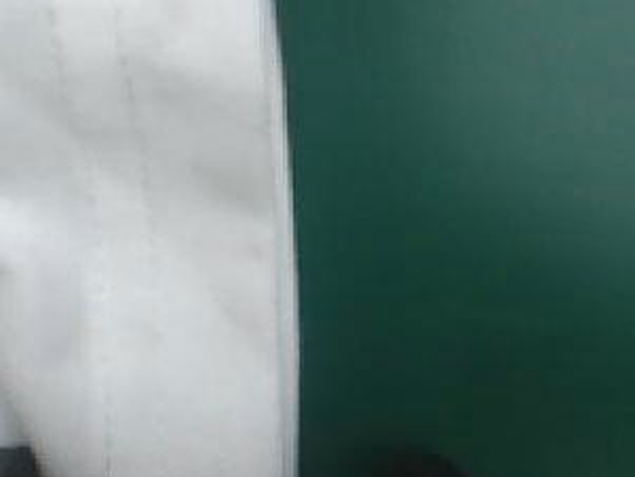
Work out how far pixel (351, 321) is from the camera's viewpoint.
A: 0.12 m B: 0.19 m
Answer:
A
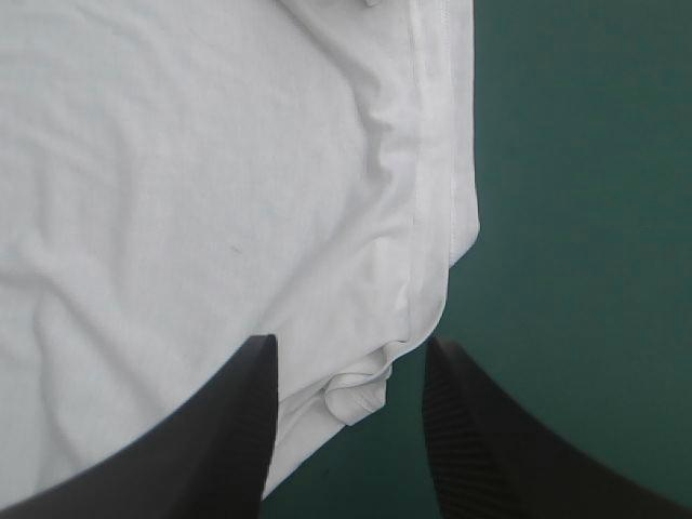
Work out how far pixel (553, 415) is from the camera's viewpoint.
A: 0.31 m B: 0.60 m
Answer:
A
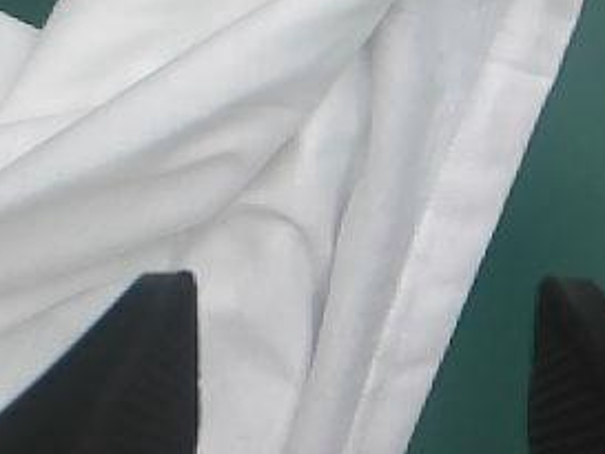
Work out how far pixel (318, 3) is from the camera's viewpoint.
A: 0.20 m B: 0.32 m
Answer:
B
